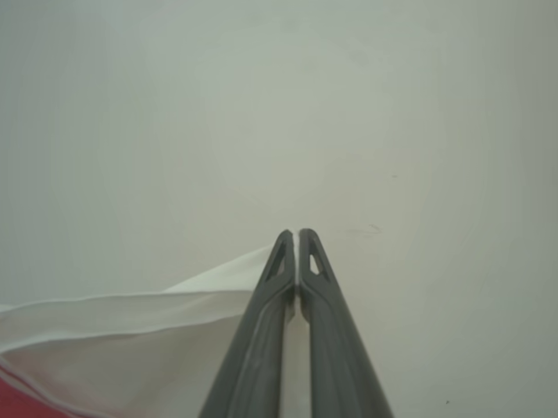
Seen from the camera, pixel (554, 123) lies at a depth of 17 in.
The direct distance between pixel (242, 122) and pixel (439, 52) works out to 14 in.
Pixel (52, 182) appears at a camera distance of 21 in.
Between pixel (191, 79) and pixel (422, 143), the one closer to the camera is pixel (422, 143).
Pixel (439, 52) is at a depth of 19 in.
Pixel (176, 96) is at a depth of 21 in.
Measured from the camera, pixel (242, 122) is 20 in away.
